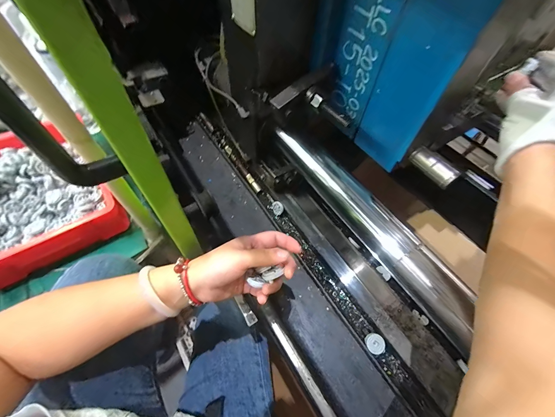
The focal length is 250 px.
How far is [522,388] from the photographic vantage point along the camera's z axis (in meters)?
0.196

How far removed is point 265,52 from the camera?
361 millimetres

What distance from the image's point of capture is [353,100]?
41.5 centimetres

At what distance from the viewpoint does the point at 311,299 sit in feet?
1.504

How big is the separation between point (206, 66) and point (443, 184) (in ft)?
1.684

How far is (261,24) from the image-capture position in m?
0.333

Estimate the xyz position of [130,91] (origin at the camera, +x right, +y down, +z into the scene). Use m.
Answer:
(-0.303, -0.240, 0.522)

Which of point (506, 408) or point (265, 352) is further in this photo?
point (265, 352)

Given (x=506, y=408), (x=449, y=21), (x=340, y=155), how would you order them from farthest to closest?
(x=340, y=155) → (x=449, y=21) → (x=506, y=408)

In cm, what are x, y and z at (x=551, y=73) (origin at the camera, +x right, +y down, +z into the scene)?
(31.5, -15.5, 29.1)

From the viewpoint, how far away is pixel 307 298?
0.459 metres

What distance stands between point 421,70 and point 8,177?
2.569ft

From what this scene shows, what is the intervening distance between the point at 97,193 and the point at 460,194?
0.915 metres

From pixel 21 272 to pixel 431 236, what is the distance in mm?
979

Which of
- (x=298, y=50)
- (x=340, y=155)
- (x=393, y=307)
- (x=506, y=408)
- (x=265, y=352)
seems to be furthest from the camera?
(x=340, y=155)

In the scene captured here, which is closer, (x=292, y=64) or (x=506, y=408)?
(x=506, y=408)

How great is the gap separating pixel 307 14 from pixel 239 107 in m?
0.186

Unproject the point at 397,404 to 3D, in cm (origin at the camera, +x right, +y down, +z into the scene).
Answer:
(17.9, 29.3, 37.8)

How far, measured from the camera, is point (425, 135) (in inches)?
15.12

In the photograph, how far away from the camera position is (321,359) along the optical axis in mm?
413

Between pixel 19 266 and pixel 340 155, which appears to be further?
pixel 340 155

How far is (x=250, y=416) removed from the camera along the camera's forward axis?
0.422 metres

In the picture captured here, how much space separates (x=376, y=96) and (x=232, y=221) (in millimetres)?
351
